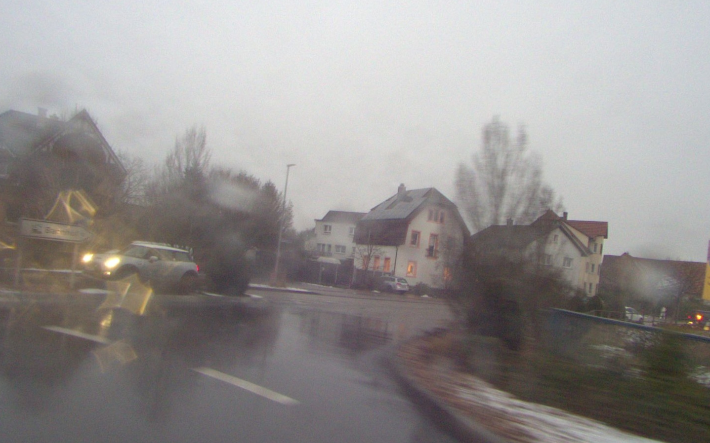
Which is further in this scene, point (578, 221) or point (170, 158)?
point (578, 221)

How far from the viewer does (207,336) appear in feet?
51.2

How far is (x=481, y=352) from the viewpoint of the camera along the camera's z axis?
8.19m

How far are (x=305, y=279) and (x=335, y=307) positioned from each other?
23066mm

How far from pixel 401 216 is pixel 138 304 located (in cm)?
3836

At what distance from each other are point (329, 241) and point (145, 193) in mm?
50001

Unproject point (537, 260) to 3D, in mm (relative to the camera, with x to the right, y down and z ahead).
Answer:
(4588, 946, 12223)

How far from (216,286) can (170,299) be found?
2695 mm

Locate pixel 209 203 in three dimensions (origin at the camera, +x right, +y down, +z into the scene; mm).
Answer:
(-6771, -792, 22750)

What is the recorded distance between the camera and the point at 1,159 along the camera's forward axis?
107 feet

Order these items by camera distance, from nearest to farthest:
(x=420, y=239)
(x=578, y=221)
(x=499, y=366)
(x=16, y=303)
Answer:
(x=499, y=366)
(x=16, y=303)
(x=420, y=239)
(x=578, y=221)

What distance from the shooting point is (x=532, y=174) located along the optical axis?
44.9 feet

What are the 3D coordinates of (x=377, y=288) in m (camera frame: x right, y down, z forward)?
(1.95, 5.64, 42.36)

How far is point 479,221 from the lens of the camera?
43.1 ft

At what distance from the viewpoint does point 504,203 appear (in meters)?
12.6

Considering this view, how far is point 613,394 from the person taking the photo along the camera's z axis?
559cm

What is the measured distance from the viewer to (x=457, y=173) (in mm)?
14162

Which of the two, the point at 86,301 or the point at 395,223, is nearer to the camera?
the point at 86,301

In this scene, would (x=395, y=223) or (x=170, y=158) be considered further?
(x=395, y=223)

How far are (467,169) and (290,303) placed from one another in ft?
26.3

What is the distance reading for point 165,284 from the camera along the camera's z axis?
13469 mm

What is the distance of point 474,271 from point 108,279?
996cm

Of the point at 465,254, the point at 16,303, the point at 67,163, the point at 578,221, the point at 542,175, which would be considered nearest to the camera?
the point at 16,303
